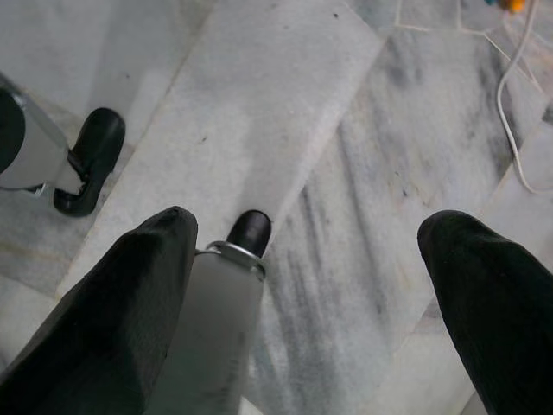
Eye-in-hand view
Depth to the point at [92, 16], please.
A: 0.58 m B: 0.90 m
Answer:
A: 0.58 m
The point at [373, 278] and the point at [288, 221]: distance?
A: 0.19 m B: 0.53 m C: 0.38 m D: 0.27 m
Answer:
A: 0.19 m
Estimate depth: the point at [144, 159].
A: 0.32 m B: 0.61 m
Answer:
B: 0.61 m
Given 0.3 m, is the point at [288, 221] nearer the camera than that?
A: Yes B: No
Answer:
B: No
